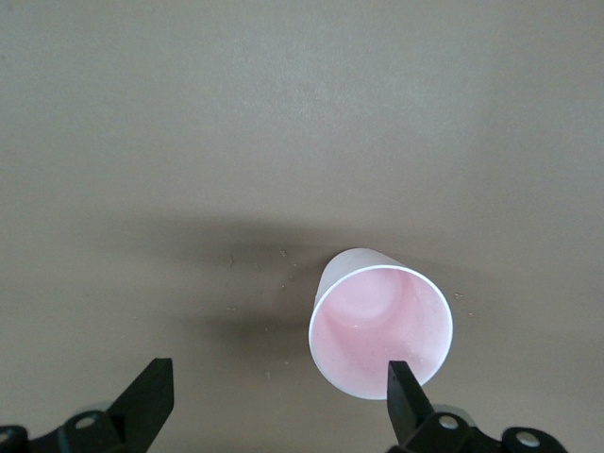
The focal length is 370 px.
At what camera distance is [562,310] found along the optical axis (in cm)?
27.9

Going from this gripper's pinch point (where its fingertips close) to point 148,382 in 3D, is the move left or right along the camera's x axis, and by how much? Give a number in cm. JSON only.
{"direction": "left", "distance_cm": 4.5}

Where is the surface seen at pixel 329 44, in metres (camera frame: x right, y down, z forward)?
(0.016, -0.122, 0.240)

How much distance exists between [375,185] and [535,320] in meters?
0.165

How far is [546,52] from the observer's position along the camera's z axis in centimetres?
24.3

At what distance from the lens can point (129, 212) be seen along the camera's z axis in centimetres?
25.8

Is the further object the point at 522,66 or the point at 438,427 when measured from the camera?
the point at 522,66

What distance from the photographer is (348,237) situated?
0.869ft

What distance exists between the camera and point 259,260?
0.266m

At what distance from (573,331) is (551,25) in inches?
8.80

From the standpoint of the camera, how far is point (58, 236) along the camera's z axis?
10.24 inches

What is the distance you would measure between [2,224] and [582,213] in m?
0.418

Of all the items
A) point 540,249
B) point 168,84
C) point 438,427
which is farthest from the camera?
point 540,249

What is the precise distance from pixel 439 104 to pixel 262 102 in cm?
12.0

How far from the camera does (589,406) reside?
11.62 inches

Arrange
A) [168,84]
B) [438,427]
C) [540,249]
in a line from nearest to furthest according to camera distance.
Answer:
[438,427] < [168,84] < [540,249]

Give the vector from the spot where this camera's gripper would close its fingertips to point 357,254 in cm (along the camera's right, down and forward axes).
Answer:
(4.5, -4.7, 7.8)

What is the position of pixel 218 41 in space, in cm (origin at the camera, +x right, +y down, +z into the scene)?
(-5.7, -12.4, 23.8)

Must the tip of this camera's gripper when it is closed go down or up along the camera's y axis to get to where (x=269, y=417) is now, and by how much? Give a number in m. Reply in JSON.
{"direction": "down", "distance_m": 0.087}

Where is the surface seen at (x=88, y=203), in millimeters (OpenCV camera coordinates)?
(-153, -19, 256)

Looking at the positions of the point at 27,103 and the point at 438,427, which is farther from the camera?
the point at 27,103

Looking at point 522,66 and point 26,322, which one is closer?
point 522,66

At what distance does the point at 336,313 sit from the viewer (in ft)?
0.892

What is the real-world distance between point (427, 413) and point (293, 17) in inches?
9.27

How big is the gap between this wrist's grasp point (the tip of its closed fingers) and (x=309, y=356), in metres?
0.123

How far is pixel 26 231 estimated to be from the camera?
0.259m

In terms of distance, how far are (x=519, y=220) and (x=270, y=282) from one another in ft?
0.616
